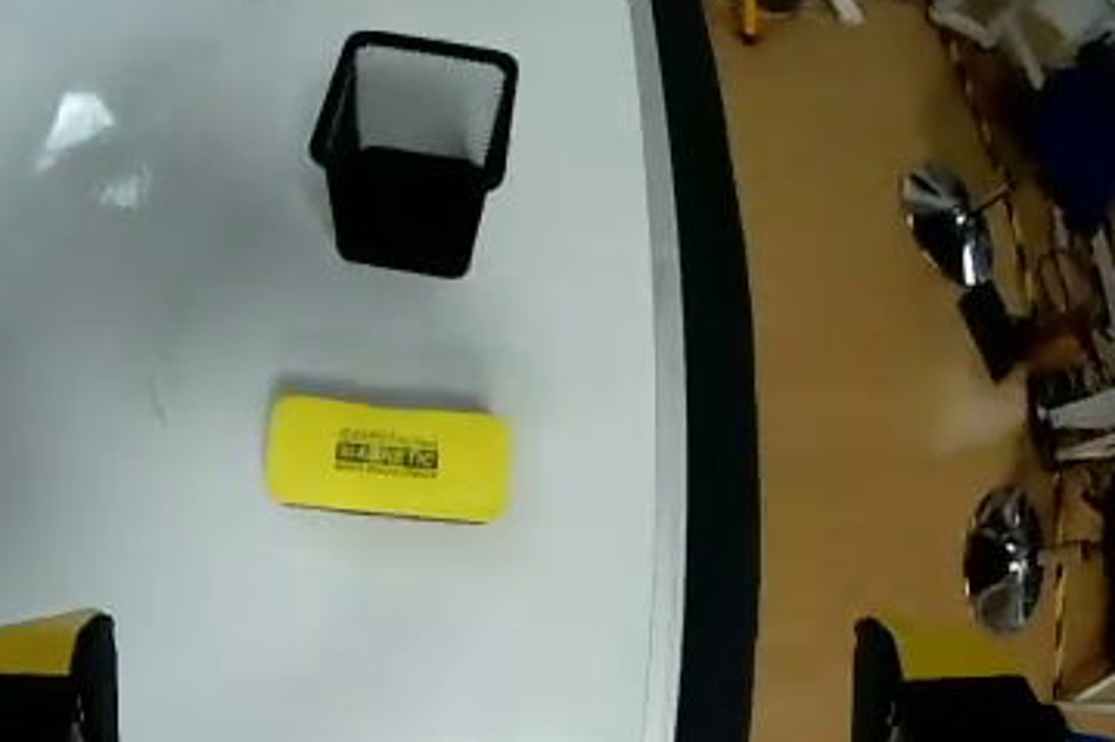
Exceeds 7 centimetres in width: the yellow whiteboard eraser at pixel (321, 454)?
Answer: nope
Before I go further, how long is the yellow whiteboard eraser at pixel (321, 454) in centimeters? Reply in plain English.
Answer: Measured along its longest side, the yellow whiteboard eraser at pixel (321, 454) is about 11 centimetres.
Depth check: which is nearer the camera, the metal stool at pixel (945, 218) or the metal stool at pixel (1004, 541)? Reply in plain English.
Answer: Between the metal stool at pixel (1004, 541) and the metal stool at pixel (945, 218), the nearer to the camera turns out to be the metal stool at pixel (1004, 541).
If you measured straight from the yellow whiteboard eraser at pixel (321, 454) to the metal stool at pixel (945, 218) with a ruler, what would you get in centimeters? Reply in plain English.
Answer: The distance from the yellow whiteboard eraser at pixel (321, 454) to the metal stool at pixel (945, 218) is 181 centimetres.
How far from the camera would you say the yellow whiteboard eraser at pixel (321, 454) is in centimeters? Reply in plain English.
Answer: The camera's distance to the yellow whiteboard eraser at pixel (321, 454) comes out to 28 centimetres.
